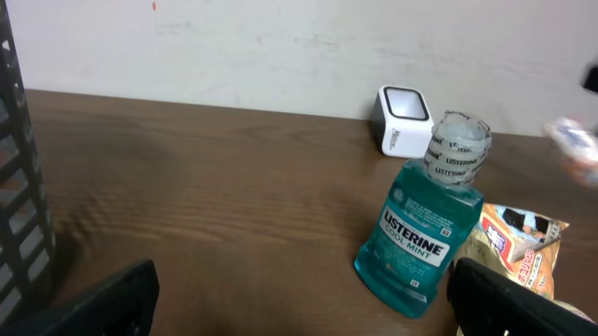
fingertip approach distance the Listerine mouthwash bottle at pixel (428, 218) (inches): 4.4
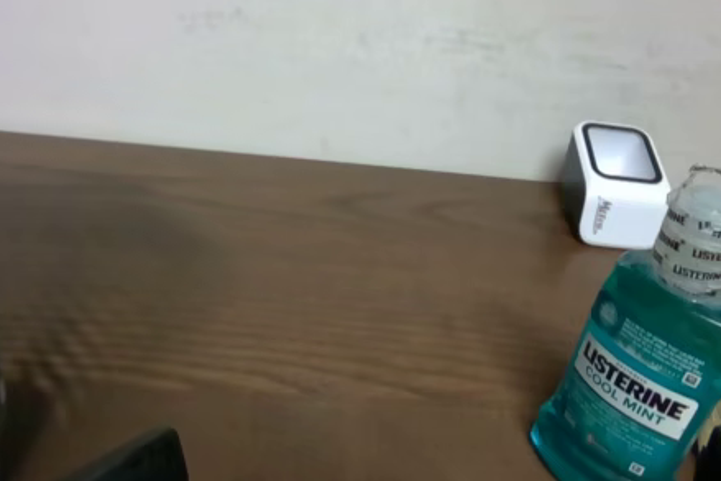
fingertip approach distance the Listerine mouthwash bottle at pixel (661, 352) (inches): 4.4
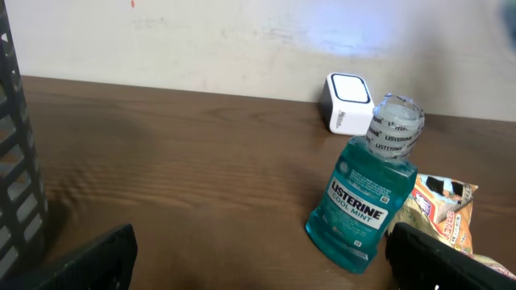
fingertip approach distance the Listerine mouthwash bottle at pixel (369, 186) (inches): 4.4
